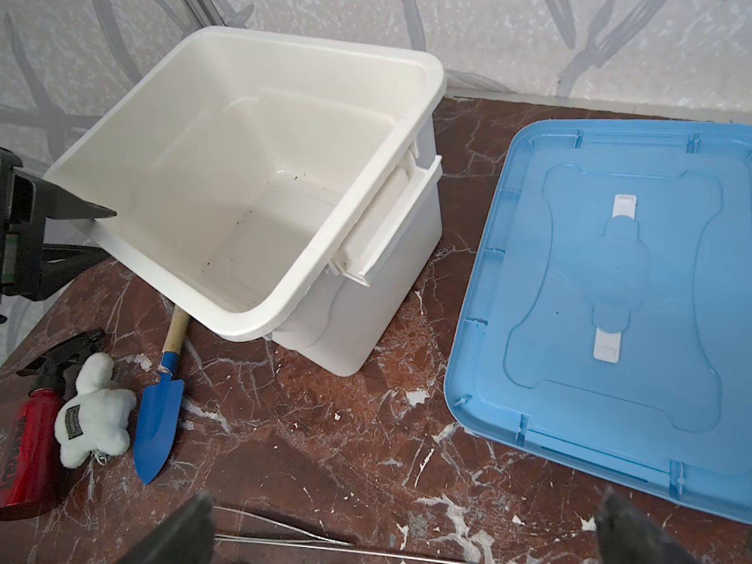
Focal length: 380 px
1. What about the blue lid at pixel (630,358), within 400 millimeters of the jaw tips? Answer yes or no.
Yes.
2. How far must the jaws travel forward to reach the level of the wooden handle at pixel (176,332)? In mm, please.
312
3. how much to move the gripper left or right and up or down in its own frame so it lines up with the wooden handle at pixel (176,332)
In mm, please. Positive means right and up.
-252, -145
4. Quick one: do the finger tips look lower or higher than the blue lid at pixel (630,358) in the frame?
Lower.
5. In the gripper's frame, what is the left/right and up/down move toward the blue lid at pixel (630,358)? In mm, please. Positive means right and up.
190, -95
